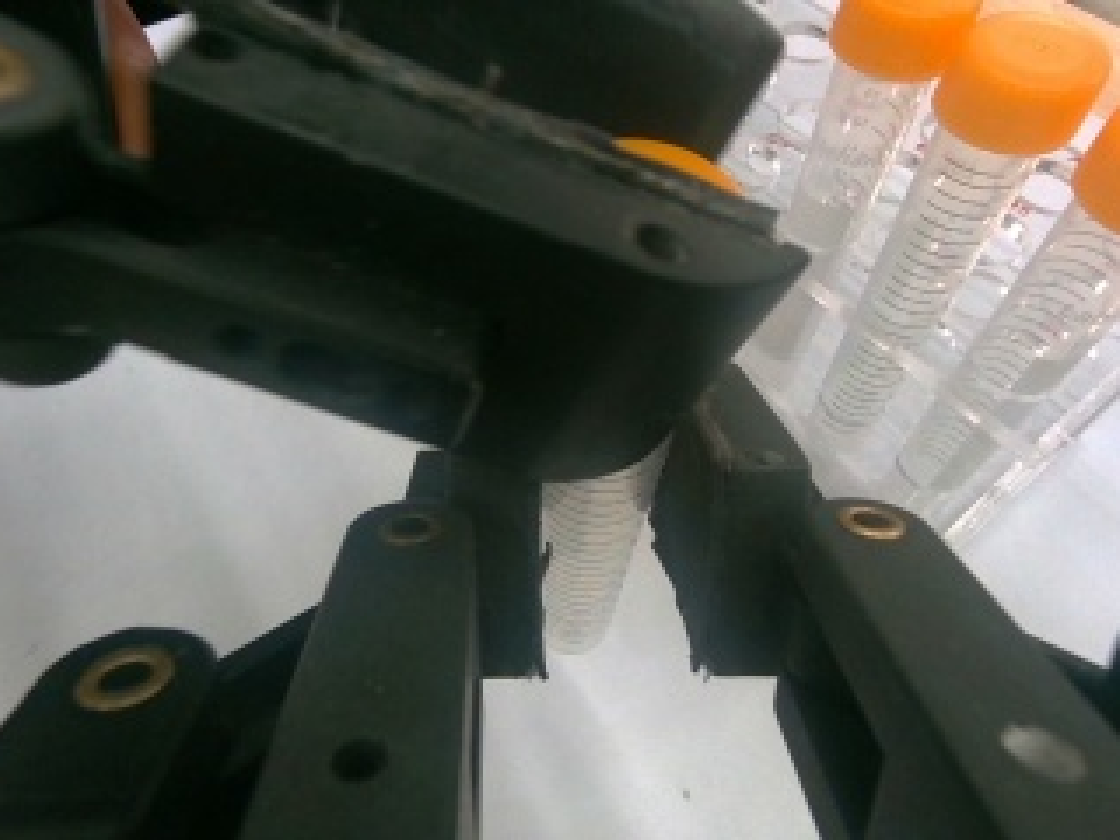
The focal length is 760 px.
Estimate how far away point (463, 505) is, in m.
0.087
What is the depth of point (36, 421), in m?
0.222
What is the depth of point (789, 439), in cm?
9.3
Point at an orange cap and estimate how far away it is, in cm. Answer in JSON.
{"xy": [1023, 78], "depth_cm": 10.7}
